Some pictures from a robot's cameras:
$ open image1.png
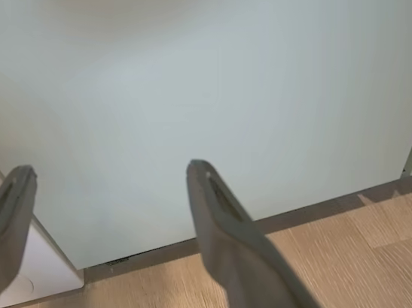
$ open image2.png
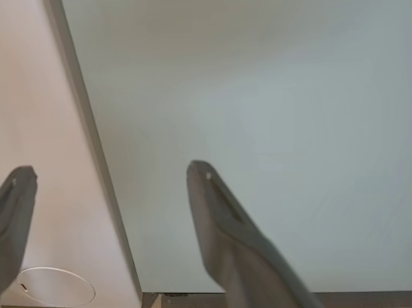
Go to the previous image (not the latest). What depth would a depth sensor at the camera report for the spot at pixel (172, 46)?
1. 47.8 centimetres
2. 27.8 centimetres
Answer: 2
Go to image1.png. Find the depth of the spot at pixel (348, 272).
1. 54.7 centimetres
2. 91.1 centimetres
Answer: 1
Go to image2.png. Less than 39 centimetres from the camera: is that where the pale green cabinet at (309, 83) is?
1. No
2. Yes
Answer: 2
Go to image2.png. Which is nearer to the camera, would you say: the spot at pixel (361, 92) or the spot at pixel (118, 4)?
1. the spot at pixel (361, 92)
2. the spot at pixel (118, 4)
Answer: 2
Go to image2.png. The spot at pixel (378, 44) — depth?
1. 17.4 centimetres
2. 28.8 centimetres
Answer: 2
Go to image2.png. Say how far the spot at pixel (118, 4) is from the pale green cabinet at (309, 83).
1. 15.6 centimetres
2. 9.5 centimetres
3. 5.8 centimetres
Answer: 1
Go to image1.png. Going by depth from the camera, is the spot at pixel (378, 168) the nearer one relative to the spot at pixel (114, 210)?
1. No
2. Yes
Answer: 1
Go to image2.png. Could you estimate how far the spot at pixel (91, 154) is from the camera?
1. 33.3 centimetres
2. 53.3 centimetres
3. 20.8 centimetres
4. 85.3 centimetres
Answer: 1
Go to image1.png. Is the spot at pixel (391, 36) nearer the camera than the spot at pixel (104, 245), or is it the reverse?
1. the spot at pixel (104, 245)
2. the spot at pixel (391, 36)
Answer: 2
